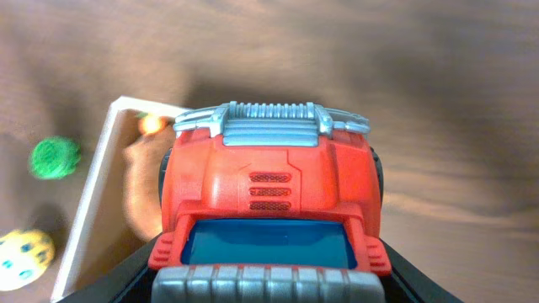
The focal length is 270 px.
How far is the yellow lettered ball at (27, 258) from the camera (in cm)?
31.1
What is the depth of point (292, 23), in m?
0.337
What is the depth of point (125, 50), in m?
0.377
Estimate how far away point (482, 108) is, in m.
0.286
